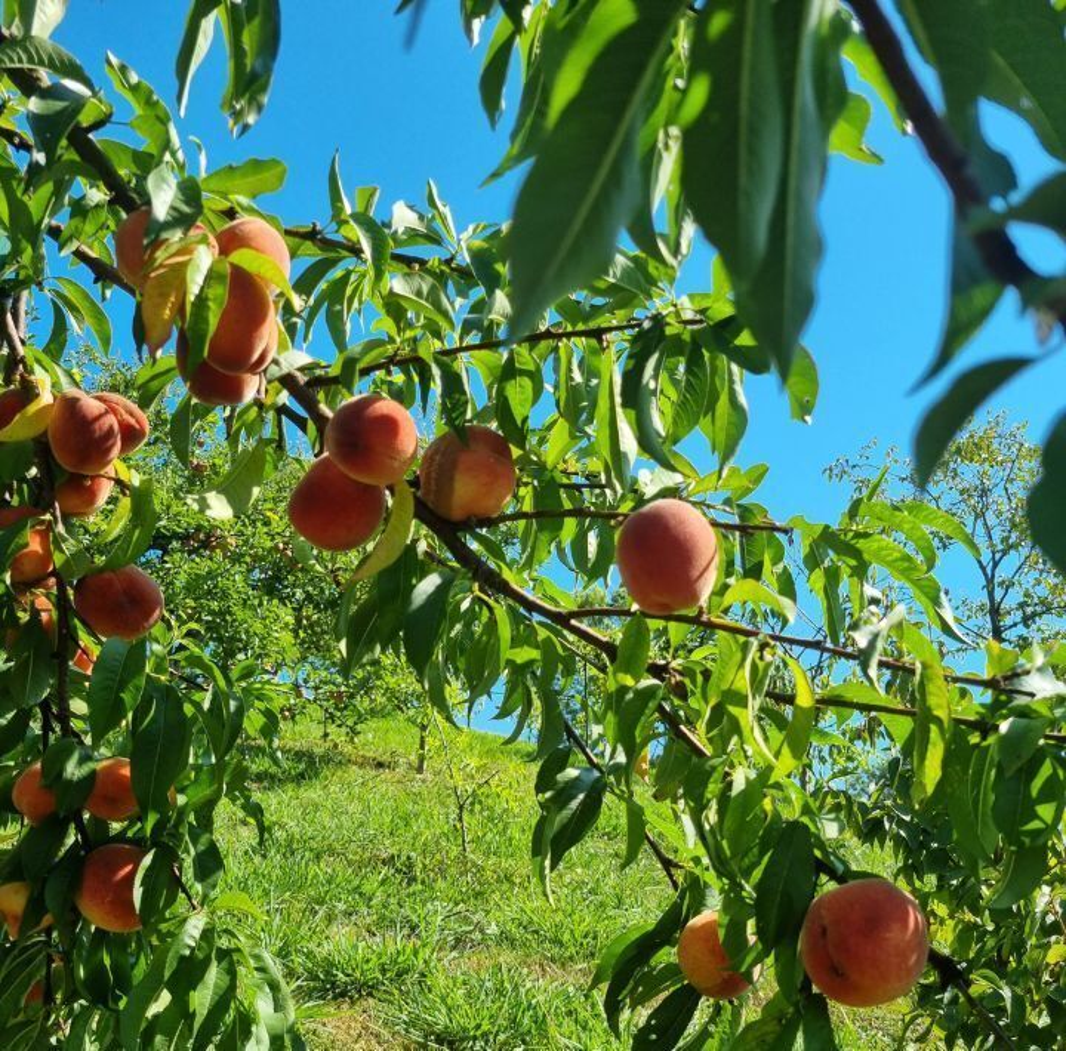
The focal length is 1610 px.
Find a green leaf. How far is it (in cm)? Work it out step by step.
Position in the image: (160, 752)
Edges: (147, 822), (172, 689)
Apparent span = sqrt((172 - 147)^2 + (822 - 689)^2) = 135 px
True span: about 9.8 cm
Distance from the camera = focal length * true span / apparent span = 1610 * 9.8 / 135 = 116.9 cm
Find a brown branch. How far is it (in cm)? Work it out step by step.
Position in the image: (604, 515)
Edges: (459, 524), (791, 527)
Apparent span = sqrt((791 - 459)^2 + (527 - 524)^2) = 332 px
True span: about 22.3 cm
Distance from the camera = focal length * true span / apparent span = 1610 * 22.3 / 332 = 108.1 cm
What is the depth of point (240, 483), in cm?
112.6
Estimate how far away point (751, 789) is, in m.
1.00
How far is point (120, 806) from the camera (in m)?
1.27
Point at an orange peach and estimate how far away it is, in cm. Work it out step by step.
Position in the image: (865, 943)
Edges: (807, 971), (923, 915)
Apparent span = sqrt((923 - 807)^2 + (971 - 915)^2) = 129 px
True span: about 8.2 cm
Distance from the camera = focal length * true span / apparent span = 1610 * 8.2 / 129 = 102.3 cm
